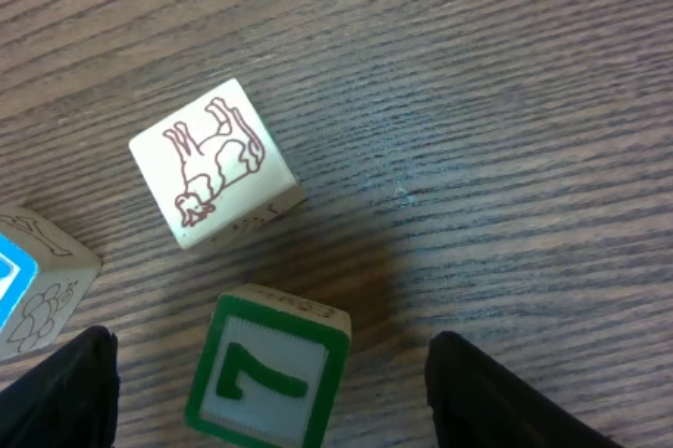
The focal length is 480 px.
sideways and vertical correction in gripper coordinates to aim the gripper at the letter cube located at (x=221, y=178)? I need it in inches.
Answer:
Left 0.5 inches, then up 1.1 inches
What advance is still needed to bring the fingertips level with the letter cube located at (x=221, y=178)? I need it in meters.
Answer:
About 0.024 meters
